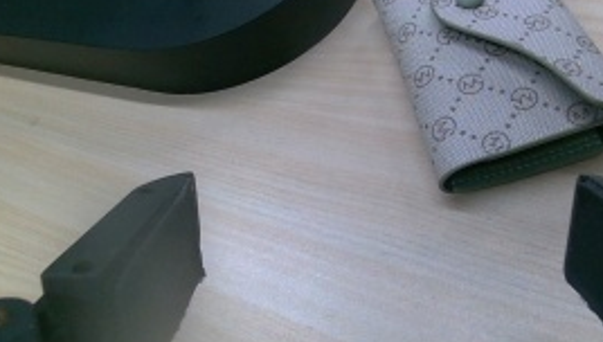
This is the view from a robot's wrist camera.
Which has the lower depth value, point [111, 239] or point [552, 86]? point [111, 239]
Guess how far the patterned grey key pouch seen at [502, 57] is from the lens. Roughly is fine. 0.16 metres
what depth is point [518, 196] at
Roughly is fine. 0.16 metres
